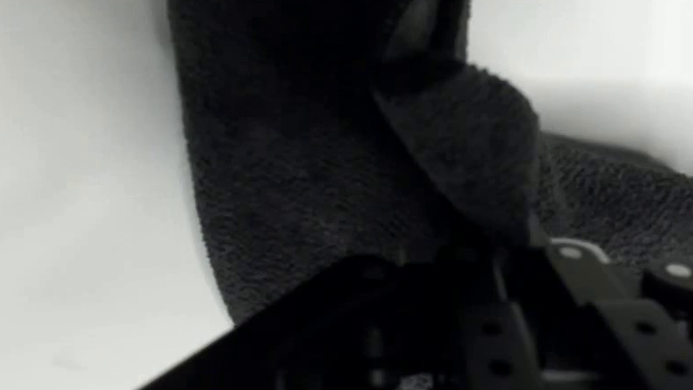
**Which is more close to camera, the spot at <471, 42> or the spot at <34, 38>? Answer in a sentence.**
Between the spot at <471, 42> and the spot at <34, 38>, the one closer to the camera is the spot at <34, 38>.

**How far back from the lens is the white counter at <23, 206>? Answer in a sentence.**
The white counter at <23, 206> is at a depth of 17.6 cm.

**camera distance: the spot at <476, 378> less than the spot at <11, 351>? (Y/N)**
Y

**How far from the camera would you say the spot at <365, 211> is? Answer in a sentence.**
By my estimate, the spot at <365, 211> is 17.6 cm from the camera.

